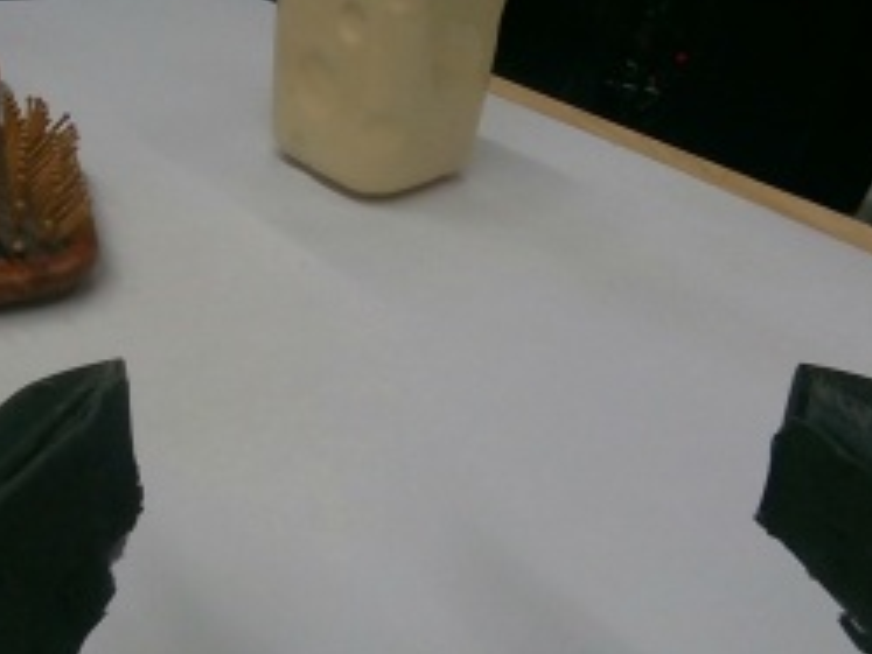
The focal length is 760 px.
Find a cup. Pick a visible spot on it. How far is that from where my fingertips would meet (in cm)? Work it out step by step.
Where the fingertips would meet: at (433, 403), depth ≈ 11.2 cm
Cup: at (390, 61), depth ≈ 31.7 cm
Forward = object depth - fingertip depth = 31.7 - 11.2 = 20.5 cm
Right of the fingertips ≈ -0.2 cm
Down from the fingertips ≈ -13.1 cm
Straight-line distance = √(forward² + right² + down²) = √(20.5² + (-0.2)² + (-13.1)²) = 24.3 cm
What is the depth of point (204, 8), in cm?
59.8
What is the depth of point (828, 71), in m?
1.45
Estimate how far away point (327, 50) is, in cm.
32.8
